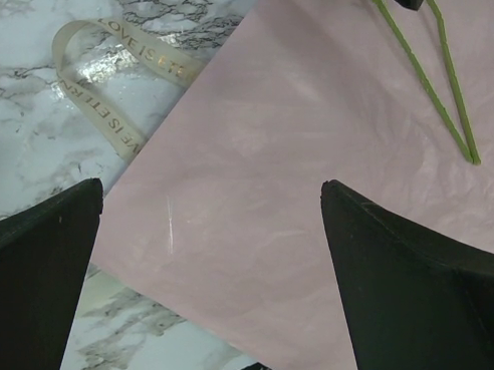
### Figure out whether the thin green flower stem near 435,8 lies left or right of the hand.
right

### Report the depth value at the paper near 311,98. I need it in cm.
~32.6 cm

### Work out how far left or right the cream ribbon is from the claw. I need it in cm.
left: 4.2 cm

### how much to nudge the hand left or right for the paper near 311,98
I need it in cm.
right: 7.7 cm

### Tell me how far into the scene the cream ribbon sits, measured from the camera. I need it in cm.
~30.8 cm

